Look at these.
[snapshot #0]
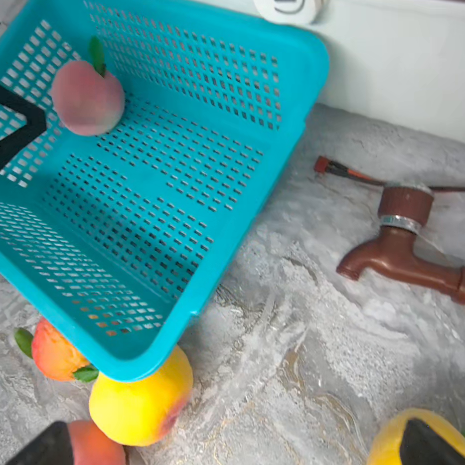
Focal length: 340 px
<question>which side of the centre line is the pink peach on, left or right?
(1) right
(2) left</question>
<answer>2</answer>
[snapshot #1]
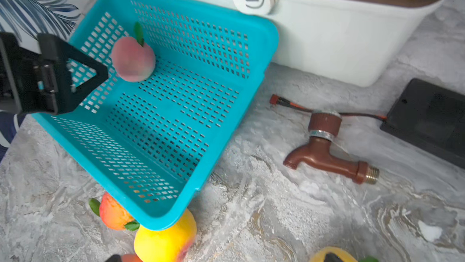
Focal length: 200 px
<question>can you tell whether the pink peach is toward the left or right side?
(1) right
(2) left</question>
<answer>2</answer>
